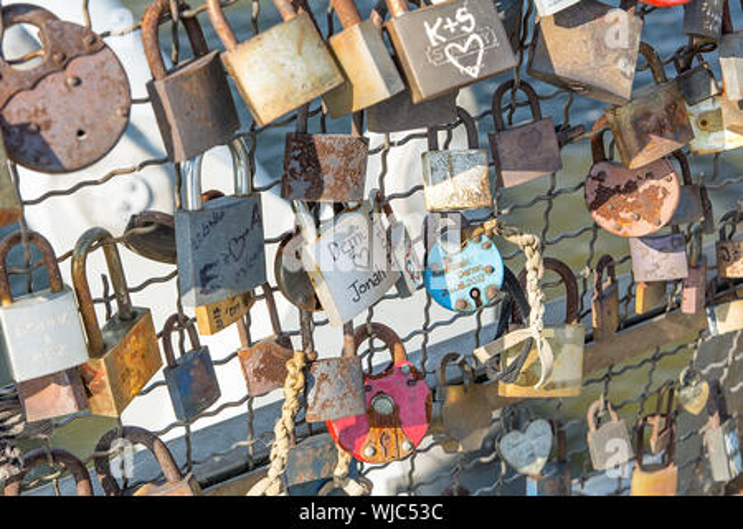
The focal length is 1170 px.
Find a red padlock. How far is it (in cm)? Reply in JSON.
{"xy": [387, 407], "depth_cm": 62.1}
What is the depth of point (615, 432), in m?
0.744
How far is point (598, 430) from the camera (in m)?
0.743
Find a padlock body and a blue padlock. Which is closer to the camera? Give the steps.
Padlock body: pixel (283, 68), depth ≈ 51.4 cm
Blue padlock: pixel (189, 372), depth ≈ 58.6 cm
Comparison: 51.4 < 58.6
Answer: padlock body
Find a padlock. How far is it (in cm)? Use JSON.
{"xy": [118, 334], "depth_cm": 55.4}
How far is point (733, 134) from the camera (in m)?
0.673
